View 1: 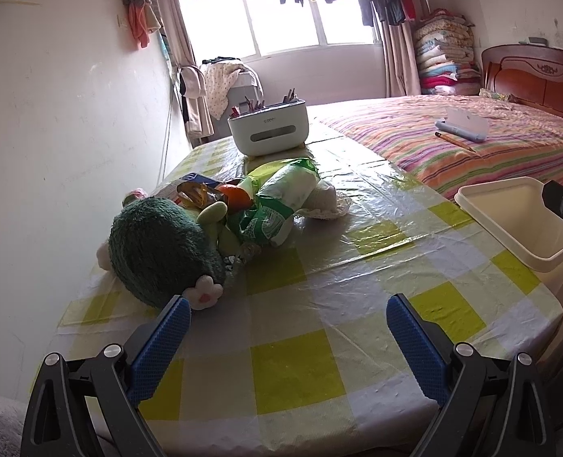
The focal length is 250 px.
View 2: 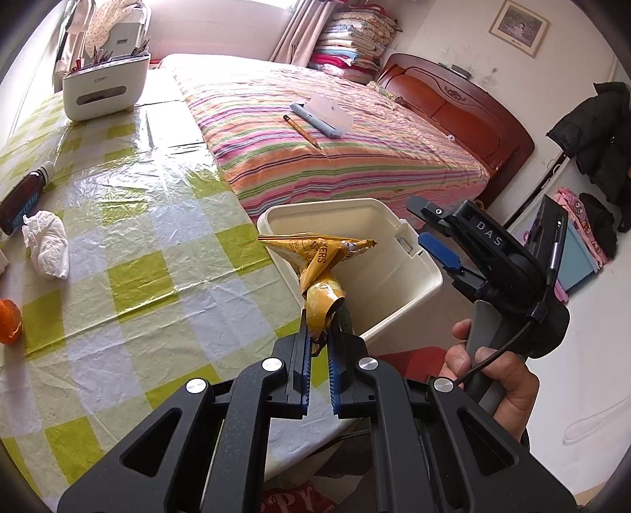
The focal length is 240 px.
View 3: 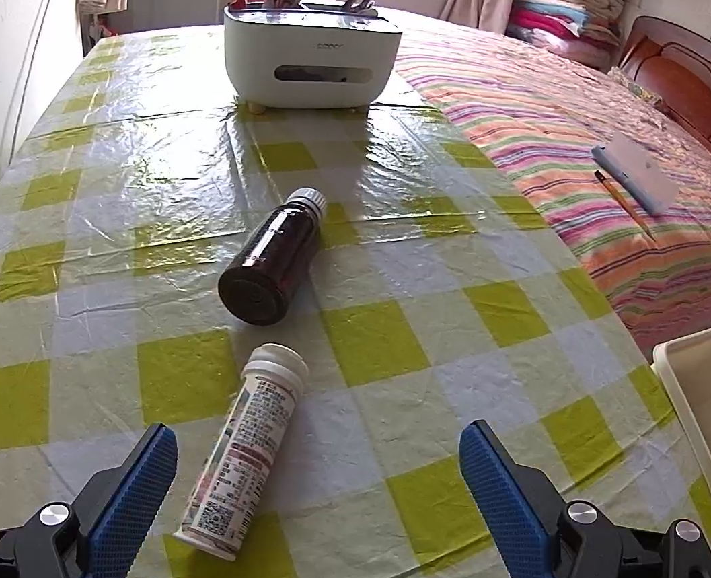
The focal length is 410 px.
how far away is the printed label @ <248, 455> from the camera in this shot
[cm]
16.4 cm
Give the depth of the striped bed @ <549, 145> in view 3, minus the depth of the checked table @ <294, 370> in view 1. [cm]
42.1 cm
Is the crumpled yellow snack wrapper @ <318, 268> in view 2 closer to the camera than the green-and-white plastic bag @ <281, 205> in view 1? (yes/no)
Yes
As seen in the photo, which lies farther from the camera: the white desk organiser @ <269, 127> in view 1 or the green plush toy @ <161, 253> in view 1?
The white desk organiser
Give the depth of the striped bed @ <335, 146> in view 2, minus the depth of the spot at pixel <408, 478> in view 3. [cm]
26.6 cm
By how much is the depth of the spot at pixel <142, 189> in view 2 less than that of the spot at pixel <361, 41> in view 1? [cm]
210.0 cm
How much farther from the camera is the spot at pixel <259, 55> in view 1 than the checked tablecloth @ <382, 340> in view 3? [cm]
204.3 cm
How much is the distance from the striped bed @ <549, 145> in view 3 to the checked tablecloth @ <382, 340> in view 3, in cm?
49.4 cm
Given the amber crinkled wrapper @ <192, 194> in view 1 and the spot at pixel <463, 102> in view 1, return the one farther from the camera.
The spot at pixel <463, 102> in view 1
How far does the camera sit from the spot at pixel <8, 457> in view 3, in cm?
15.0 cm
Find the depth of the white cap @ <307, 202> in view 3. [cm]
28.8 cm
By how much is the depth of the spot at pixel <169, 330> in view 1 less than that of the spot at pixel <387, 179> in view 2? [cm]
52.7 cm
